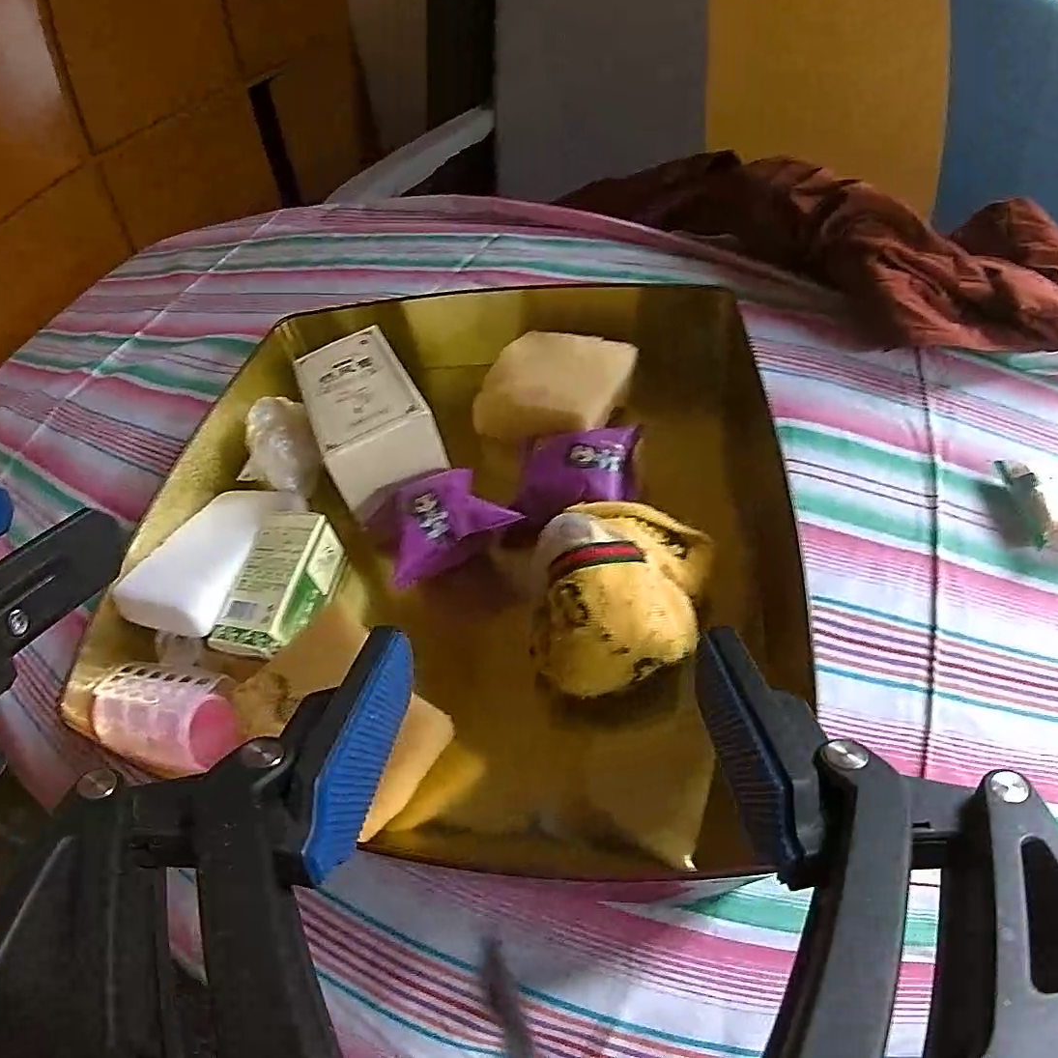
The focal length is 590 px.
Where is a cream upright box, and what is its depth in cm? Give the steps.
Position in the image: (368, 413)
Edge pixels: (318, 444), (419, 394)
Size in the image = √((419 − 318)² + (444 − 394)²) = 113 px
True size ≈ 5.1 cm
Distance from the camera = focal length × true size ÷ size in the image = 590 × 5.1 ÷ 113 = 26.6 cm
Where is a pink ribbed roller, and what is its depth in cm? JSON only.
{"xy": [160, 712], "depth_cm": 17.8}
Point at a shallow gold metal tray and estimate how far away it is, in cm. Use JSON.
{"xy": [779, 480], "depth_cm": 21.2}
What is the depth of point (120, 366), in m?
0.445
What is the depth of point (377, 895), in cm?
16.4
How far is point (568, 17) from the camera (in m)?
0.760
